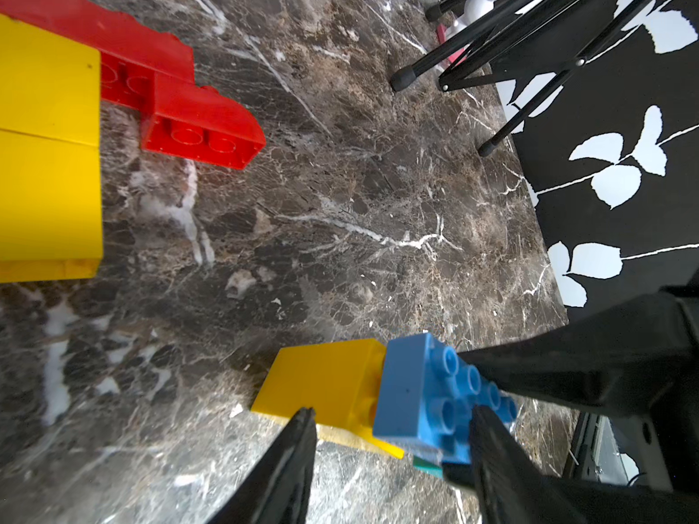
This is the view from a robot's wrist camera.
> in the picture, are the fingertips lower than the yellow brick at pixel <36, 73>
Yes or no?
Yes
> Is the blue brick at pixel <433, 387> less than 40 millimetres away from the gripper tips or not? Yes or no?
Yes
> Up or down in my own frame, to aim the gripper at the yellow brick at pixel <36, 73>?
Up
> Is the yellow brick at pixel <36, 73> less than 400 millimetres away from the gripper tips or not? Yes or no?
Yes
